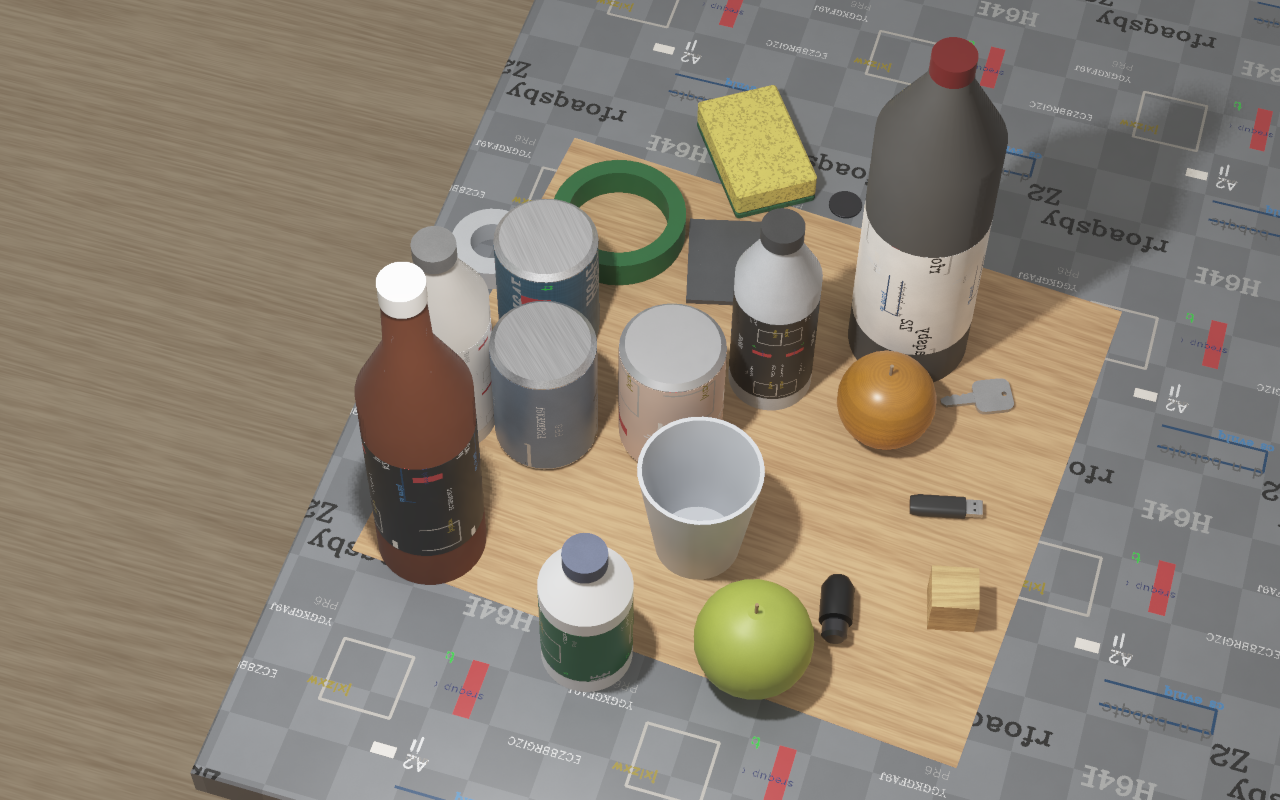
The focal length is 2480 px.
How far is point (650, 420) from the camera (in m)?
1.711
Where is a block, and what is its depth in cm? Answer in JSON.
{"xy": [953, 598], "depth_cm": 167.4}
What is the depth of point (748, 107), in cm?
191.7
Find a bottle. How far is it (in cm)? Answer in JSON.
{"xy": [586, 614], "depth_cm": 158.9}
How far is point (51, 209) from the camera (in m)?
2.853
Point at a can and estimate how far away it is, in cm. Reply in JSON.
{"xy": [668, 371], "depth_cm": 168.1}
